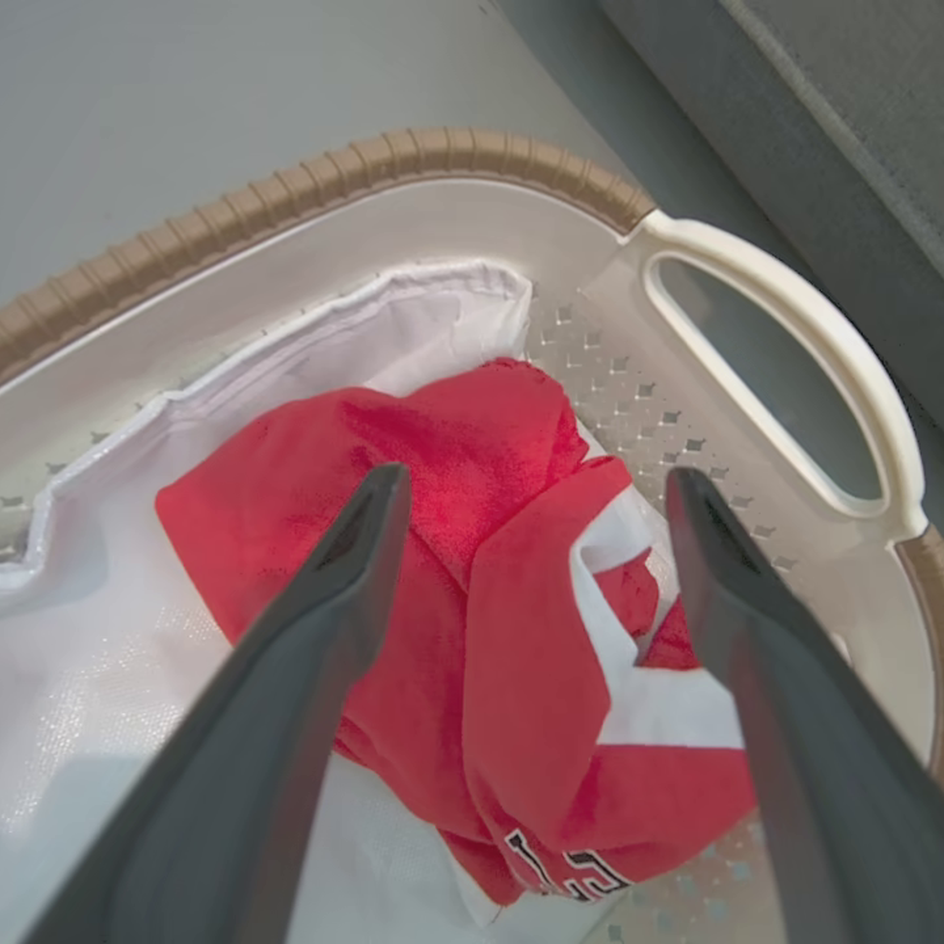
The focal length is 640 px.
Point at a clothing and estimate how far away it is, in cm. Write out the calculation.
Position in the image: (475, 736)
Edges: (309, 398), (667, 869)
Size in pixels = √((667 − 309)² + (869 − 398)²) = 592 px
Real size ≈ 15.6 cm
Distance from the camera = focal length × real size ÷ size in pixels = 640 × 15.6 ÷ 592 = 16.9 cm
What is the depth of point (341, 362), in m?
0.224
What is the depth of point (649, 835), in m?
0.155
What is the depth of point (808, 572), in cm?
21.0
